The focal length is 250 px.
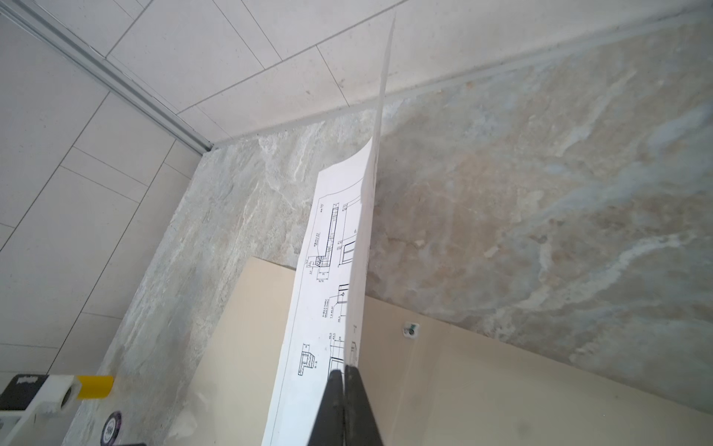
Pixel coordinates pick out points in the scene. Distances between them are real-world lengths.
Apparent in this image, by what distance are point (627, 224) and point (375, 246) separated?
0.17m

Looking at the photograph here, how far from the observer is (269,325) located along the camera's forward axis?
27.3cm

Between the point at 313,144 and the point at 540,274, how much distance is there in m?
0.30

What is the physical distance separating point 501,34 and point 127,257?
0.70 metres

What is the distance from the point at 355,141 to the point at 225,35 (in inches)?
8.75

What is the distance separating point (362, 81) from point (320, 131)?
8.4 cm

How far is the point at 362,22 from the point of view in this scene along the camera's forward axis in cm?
26.8

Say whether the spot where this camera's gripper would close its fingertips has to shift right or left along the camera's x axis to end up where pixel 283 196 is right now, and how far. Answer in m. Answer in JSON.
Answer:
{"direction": "left", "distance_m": 0.086}

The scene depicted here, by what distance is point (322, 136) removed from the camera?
35.7cm

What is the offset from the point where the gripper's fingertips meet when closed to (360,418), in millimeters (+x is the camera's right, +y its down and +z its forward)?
(5, -4, -27)

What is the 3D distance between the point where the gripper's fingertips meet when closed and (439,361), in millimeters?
111

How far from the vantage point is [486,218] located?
19.7 centimetres

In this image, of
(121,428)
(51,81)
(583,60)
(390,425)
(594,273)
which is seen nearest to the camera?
(594,273)

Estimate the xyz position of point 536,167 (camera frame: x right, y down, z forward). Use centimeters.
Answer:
(14.7, -4.9, 19.2)

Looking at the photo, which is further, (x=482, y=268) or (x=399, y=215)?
(x=399, y=215)

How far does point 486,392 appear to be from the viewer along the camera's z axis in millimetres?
156

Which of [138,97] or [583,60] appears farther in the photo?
[138,97]

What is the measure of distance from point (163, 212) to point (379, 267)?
0.56m

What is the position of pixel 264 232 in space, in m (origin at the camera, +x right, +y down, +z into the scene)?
(-0.111, -0.003, 0.342)

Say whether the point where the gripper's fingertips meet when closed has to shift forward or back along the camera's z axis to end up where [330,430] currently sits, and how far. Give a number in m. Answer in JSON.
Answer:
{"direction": "back", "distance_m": 0.030}

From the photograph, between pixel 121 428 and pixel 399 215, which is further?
pixel 121 428

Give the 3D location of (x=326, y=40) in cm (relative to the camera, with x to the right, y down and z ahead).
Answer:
(-2.3, -21.8, 29.8)

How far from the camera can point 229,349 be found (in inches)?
11.45

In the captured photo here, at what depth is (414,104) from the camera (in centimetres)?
28.5

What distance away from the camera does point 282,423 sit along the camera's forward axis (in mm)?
154

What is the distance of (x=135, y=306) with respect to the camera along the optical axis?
0.46 m

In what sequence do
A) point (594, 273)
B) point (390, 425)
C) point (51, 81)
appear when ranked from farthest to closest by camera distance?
1. point (51, 81)
2. point (390, 425)
3. point (594, 273)
